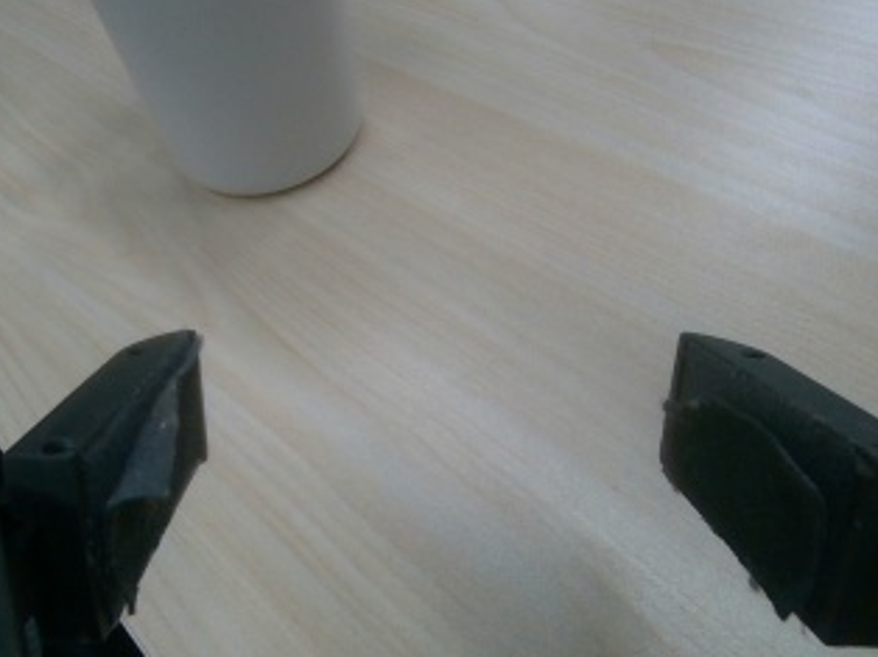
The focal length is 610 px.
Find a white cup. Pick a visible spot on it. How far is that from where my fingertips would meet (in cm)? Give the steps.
Where the fingertips would meet: at (424, 368), depth: about 11.2 cm
White cup: at (236, 51), depth: about 17.1 cm
Ahead = object depth - fingertip depth = 17.1 - 11.2 = 5.9 cm
Right of the fingertips: about -4.8 cm
Down from the fingertips: about -8.5 cm
Straight-line distance = sqrt(ahead^2 + right^2 + down^2) = sqrt(5.9^2 + (-4.8)^2 + (-8.5)^2) = 11.4 cm
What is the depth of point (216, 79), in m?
0.176
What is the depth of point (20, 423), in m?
0.171
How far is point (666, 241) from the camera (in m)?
0.175
